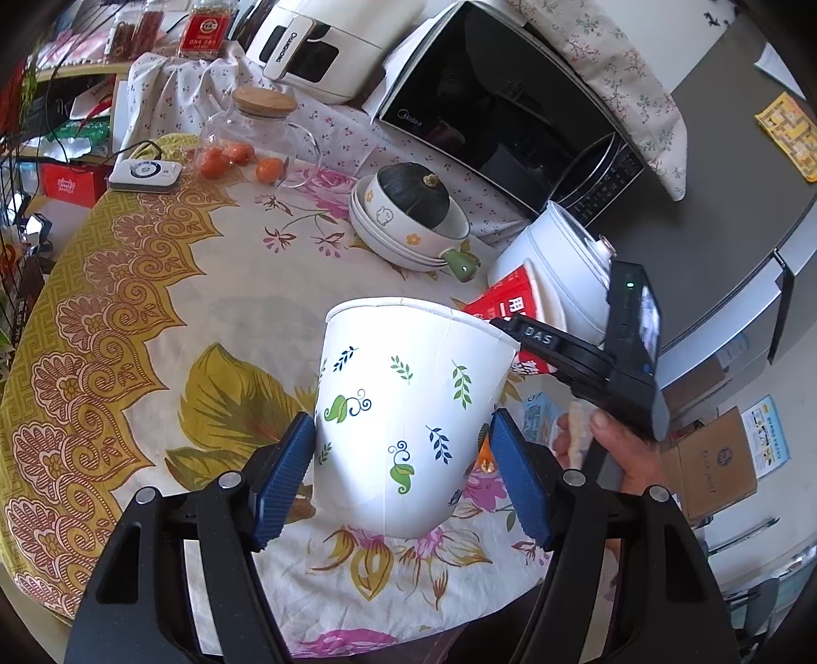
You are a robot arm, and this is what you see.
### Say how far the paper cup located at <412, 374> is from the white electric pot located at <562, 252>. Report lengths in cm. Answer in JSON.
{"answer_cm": 37.4}

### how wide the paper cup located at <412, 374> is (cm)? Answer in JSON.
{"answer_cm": 6.2}

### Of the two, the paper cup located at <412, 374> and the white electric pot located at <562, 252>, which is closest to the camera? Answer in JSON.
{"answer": "paper cup"}

